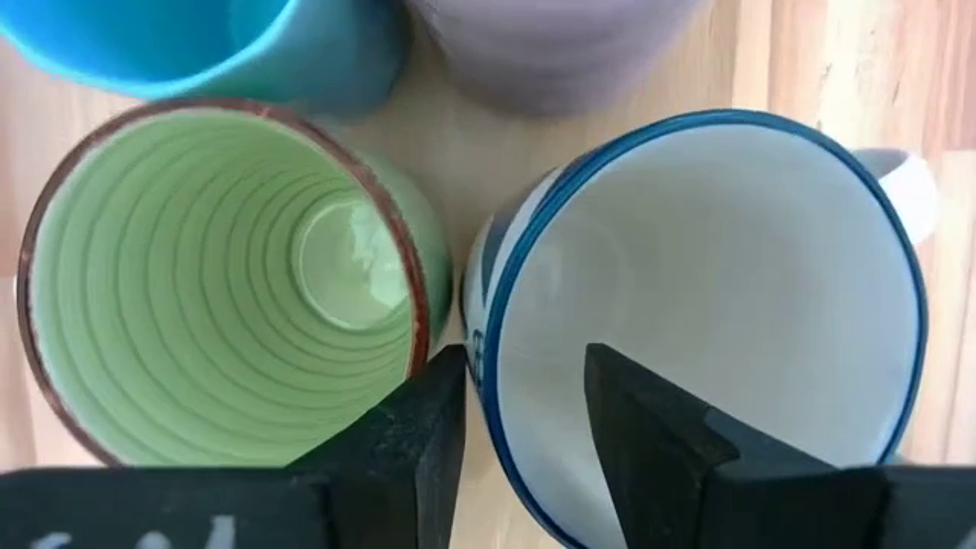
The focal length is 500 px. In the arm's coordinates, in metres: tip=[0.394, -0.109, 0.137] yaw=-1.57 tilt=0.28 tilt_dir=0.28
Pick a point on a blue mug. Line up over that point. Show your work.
Blue mug: pixel (310, 54)
Going straight down, the gripper lands at: (527, 289)
Gap right in the picture ≈ -0.055 m
Gap up in the picture ≈ 0.073 m
Picture right, in the arm's axes = (cos(yaw), sin(yaw)) = (cos(-1.57), sin(-1.57)) = (0.001, -1.000)
Picture up, in the arm's axes = (-sin(yaw), cos(yaw)) = (1.000, 0.001)
Move = gap right × picture right + gap up × picture up = -0.055 × (0.001, -1.000) + 0.073 × (1.000, 0.001) = (0.073, 0.055) m
Target = tip + move = (0.394, -0.109) + (0.073, 0.055) = (0.467, -0.054) m
Length of the move = √(0.073² + 0.055²) = 0.091 m
Already lined up (within 0.02 m)? 0.091 ≥ 0.02, so no
